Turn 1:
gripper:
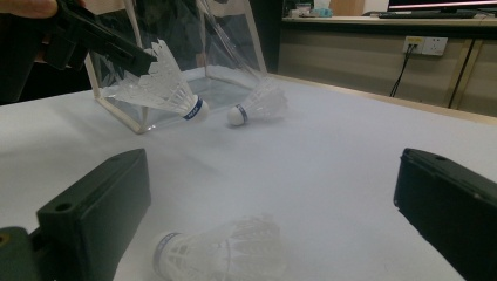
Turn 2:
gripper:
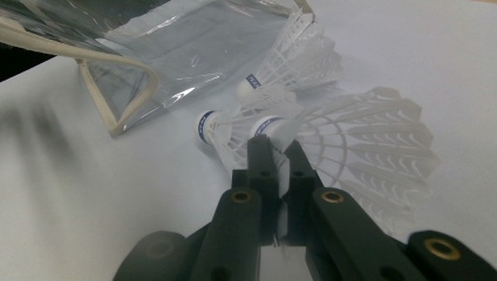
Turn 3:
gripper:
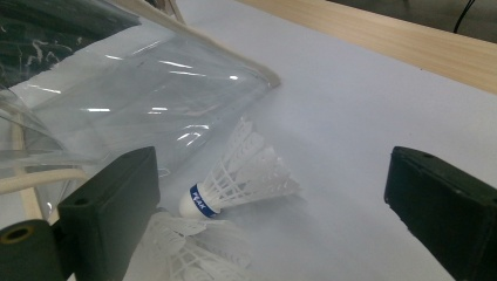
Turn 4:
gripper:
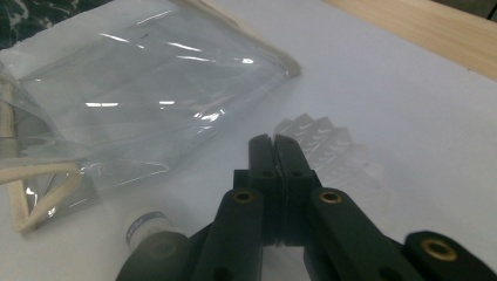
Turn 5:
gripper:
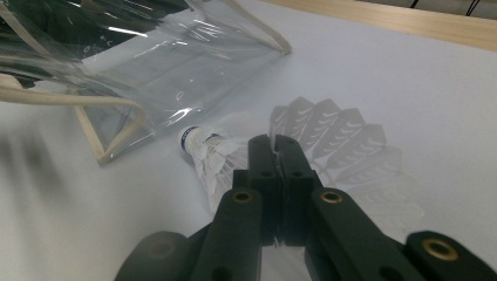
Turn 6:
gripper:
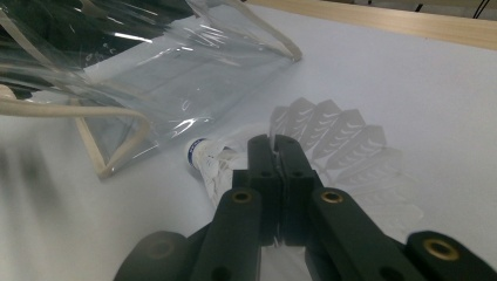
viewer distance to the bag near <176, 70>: 34.7 cm
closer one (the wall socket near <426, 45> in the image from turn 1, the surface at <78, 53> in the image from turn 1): The surface at <78, 53> in the image from turn 1
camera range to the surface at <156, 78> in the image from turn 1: 23.1 cm
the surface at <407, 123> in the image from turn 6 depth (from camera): 19.7 cm
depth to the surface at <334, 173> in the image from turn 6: 15.7 cm
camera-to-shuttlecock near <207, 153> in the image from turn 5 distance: 17.4 cm
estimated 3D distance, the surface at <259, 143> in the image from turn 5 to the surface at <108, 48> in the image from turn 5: 44.4 cm
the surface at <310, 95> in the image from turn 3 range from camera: 23.9 cm
